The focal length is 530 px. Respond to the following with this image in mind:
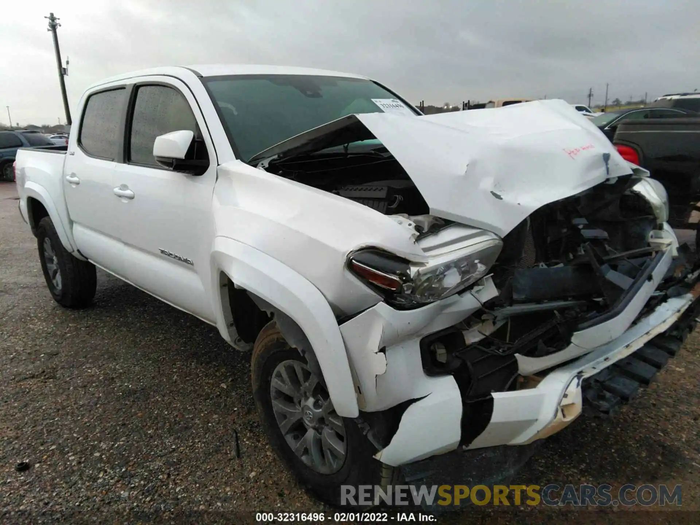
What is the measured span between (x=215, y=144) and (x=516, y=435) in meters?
1.90

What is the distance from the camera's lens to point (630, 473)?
2.45m

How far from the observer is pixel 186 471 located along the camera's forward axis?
2.55 m

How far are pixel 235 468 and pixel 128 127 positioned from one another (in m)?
2.28

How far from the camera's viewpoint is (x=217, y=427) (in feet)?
9.51

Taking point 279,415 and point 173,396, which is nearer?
point 279,415

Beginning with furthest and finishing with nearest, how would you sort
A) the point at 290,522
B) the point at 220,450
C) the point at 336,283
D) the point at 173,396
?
the point at 173,396 → the point at 220,450 → the point at 290,522 → the point at 336,283

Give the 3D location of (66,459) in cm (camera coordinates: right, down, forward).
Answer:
(-144, 100, 267)

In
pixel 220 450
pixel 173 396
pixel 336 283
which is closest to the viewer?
pixel 336 283

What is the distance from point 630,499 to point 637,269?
3.32 feet

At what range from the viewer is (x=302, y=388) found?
7.35 feet

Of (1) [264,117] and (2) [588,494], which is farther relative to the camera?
(1) [264,117]

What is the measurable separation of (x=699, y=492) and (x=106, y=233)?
144 inches

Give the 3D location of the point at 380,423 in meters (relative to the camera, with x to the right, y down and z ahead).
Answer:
(0.11, 0.56, 1.84)

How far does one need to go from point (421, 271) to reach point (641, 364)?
3.75ft

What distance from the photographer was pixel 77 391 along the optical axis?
3330 mm

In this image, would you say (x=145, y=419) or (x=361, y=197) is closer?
(x=361, y=197)

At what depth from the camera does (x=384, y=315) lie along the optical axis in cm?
171

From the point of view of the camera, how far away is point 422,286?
68.6 inches

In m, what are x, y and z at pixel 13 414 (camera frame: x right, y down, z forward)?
(-1.98, 0.90, 3.09)

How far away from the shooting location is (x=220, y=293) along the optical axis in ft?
8.16

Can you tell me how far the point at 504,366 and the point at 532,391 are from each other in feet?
0.43

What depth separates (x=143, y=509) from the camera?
7.65ft
